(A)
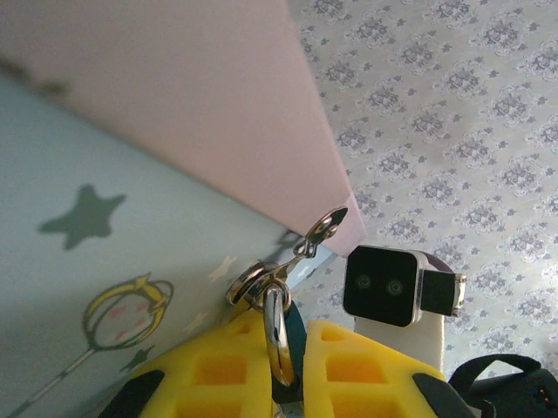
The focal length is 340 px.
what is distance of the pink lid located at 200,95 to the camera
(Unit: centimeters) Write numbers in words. four centimetres
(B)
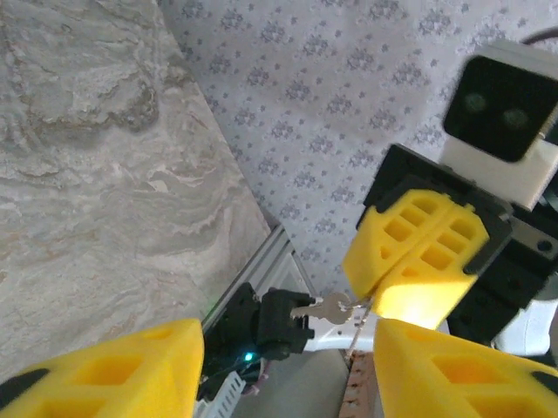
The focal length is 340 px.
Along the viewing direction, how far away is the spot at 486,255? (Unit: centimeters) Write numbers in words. fourteen centimetres
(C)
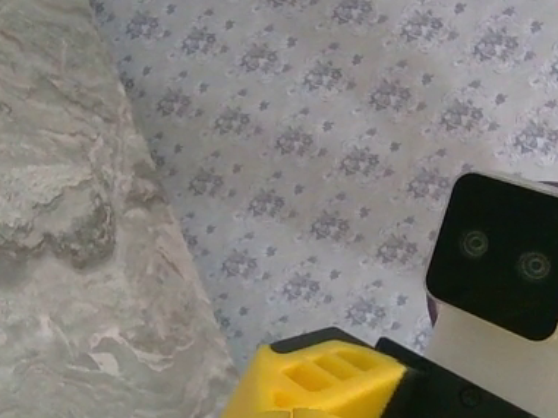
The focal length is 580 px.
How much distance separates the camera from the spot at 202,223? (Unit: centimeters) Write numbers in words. seventy-seven centimetres
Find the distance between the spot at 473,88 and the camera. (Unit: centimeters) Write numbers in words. sixty-seven centimetres
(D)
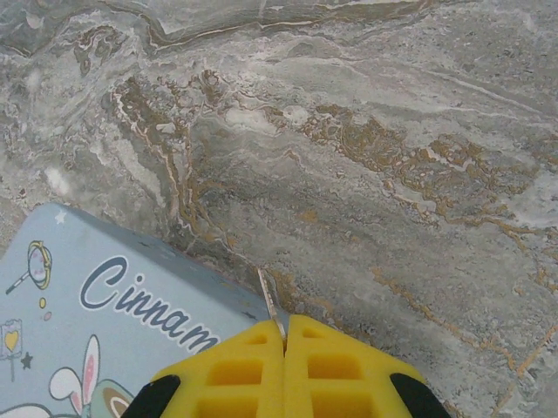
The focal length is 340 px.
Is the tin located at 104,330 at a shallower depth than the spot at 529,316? yes
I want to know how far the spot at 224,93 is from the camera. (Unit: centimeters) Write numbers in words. twenty-three centimetres
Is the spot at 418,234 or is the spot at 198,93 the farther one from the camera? the spot at 198,93
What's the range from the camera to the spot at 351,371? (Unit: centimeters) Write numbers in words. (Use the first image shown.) seven centimetres
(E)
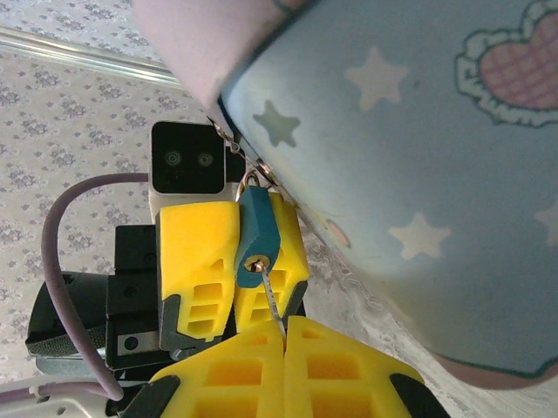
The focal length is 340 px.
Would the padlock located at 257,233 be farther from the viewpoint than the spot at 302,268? no
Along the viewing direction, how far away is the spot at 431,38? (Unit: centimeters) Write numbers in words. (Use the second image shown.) fifty-seven centimetres
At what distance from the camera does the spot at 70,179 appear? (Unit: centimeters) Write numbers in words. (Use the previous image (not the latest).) twenty-five centimetres
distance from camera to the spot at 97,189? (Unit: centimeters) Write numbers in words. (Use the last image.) seventy-four centimetres
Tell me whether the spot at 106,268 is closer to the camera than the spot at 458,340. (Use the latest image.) no
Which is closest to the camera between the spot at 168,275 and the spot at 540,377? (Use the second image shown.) the spot at 540,377
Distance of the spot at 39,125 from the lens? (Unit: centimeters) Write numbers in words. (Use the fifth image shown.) seventy-three centimetres
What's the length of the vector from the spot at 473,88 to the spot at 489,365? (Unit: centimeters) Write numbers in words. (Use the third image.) fifty-six centimetres
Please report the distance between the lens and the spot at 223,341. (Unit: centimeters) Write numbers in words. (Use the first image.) eight centimetres
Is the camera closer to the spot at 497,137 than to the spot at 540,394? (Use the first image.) no
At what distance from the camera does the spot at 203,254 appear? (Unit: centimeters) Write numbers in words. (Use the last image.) eleven centimetres
